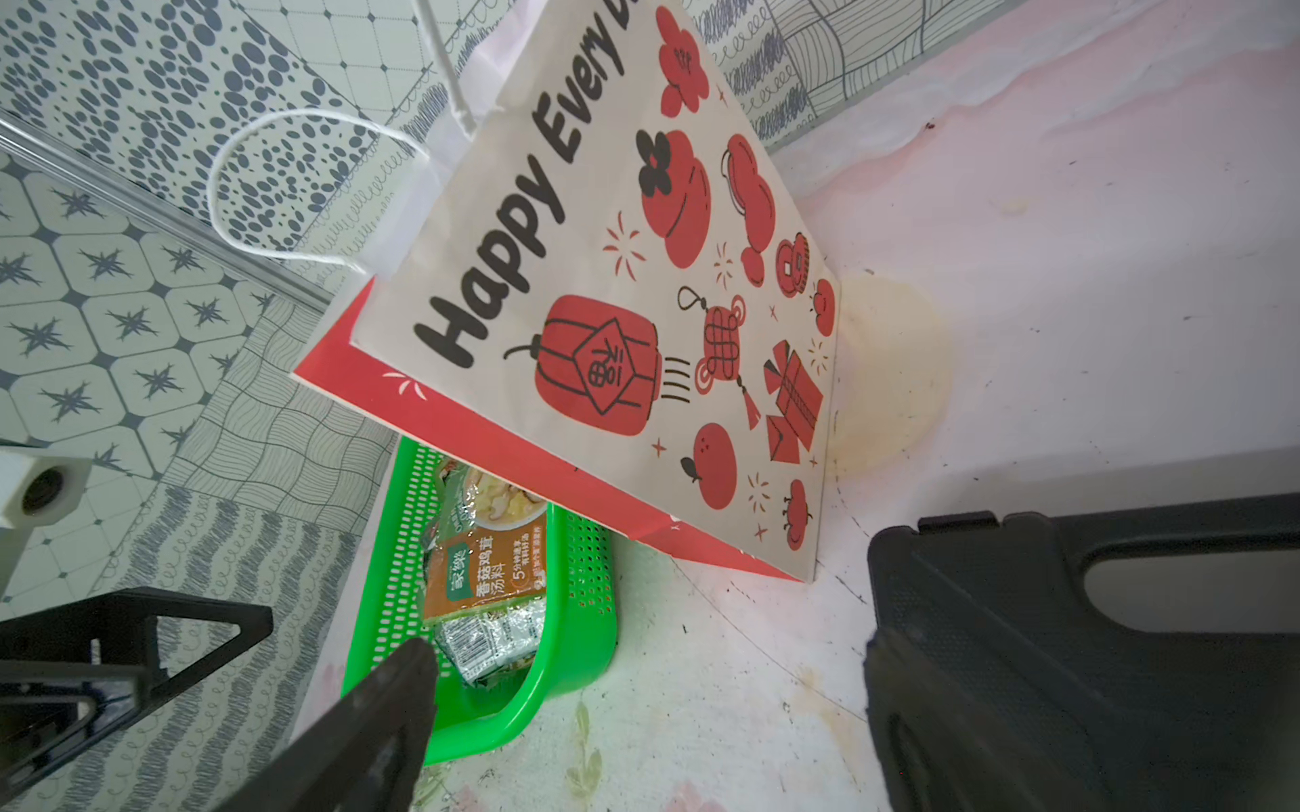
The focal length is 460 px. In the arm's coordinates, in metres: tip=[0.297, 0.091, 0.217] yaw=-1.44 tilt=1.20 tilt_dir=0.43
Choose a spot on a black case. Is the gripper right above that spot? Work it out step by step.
Black case: at (1036, 706)
Spot straight below the gripper: (895, 719)
Gap right in the picture ≈ 0.060 m
Gap up in the picture ≈ -0.001 m
Picture right, in the arm's axes = (cos(yaw), sin(yaw)) = (cos(-1.44), sin(-1.44)) = (0.130, -0.991)
Picture up, in the arm's axes = (-sin(yaw), cos(yaw)) = (0.991, 0.130)
Move = gap right × picture right + gap up × picture up = 0.060 × (0.130, -0.991) + (-0.001) × (0.991, 0.130) = (0.007, -0.060) m
New position = tip + move = (0.297, 0.091) + (0.007, -0.060) = (0.304, 0.031) m
Length of the move = √(0.007² + (-0.060)²) = 0.060 m
Lined up (within 0.02 m)? 0.060 ≥ 0.02, so no
